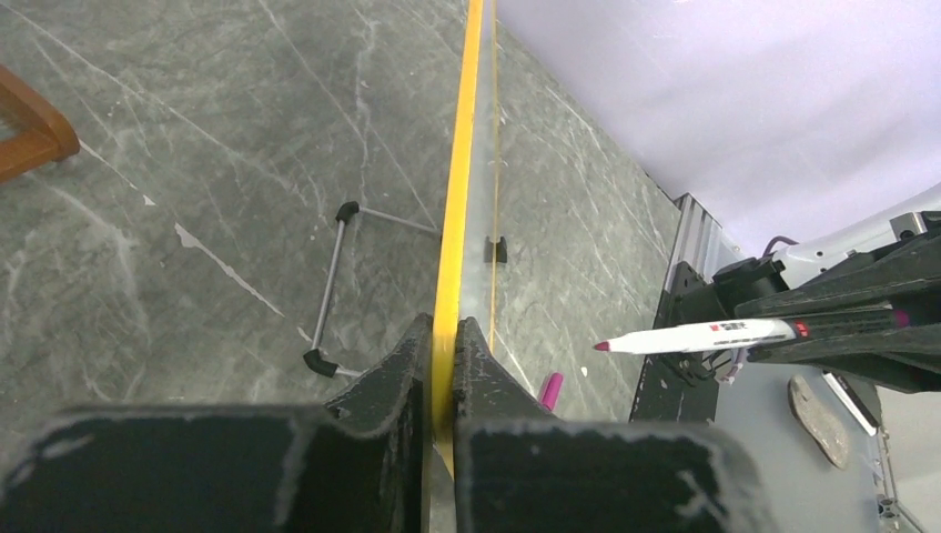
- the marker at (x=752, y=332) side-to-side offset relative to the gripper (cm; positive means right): 11.0
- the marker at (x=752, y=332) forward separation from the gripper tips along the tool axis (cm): 1.2
